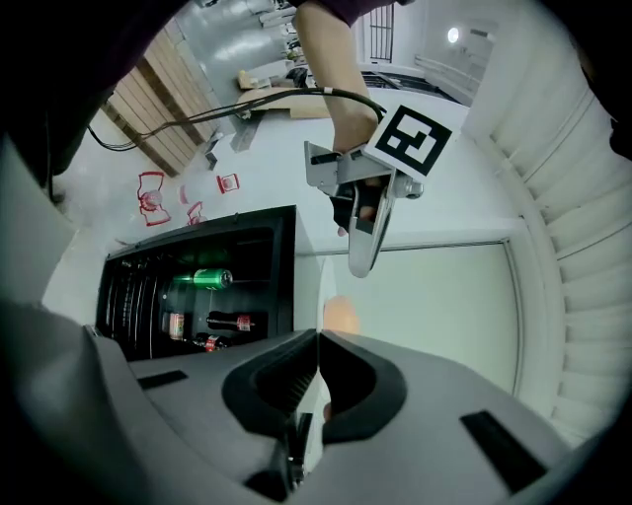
Q1. Checking: how far is the surface at (364, 230) from my camera right now?
A1. Approx. 0.161 m.

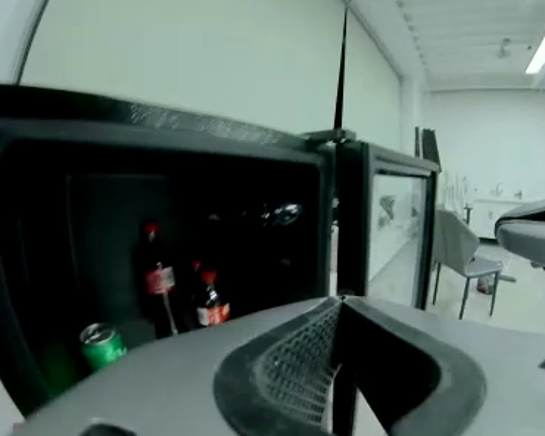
Q2. Checking: how far is the surface at (388, 22) from my camera right now?
A2. Approx. 1.515 m.

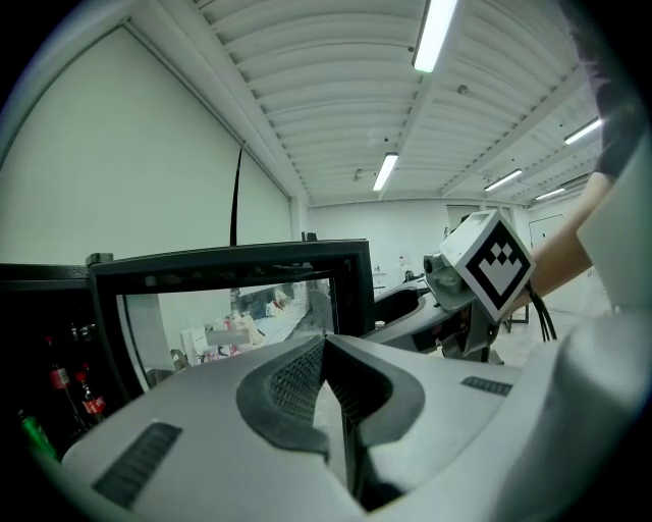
Q3. Checking: how far is the surface at (289, 235) from my camera right now?
A3. Approx. 3.110 m.

